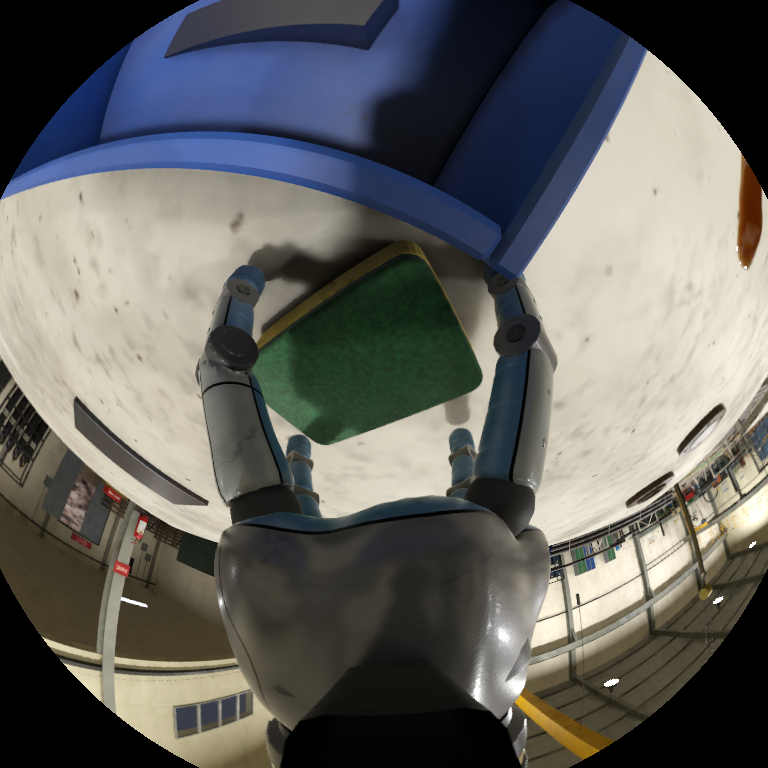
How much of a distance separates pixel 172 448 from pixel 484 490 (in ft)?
1.10

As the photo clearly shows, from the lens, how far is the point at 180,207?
7.3 cm

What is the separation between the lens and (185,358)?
136mm

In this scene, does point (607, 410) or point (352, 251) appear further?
point (607, 410)

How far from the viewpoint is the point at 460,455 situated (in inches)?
5.42

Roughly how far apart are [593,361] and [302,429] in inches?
7.29

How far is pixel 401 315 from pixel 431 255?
1.46 inches

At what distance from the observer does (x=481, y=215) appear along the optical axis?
0.02 meters

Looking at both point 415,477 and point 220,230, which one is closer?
point 220,230

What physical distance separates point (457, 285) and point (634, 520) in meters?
11.01

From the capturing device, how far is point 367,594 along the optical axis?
0.02 metres

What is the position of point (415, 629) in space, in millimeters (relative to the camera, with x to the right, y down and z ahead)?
(4, 29, 20)

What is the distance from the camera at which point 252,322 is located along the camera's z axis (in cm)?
7.2

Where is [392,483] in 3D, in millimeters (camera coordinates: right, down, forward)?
(8, 98, 239)

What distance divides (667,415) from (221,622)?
11.34 m

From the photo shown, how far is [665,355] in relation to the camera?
119mm

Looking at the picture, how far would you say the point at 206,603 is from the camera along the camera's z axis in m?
5.32

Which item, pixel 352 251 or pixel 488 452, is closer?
pixel 488 452

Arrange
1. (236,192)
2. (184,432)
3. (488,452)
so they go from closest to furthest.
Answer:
1. (488,452)
2. (236,192)
3. (184,432)

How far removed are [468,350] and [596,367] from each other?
0.12m

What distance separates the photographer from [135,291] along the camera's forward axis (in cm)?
9.9

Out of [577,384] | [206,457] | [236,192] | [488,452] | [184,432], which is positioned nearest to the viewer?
[488,452]

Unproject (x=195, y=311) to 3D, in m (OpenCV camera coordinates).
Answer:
(-0.106, -0.041, 0.113)
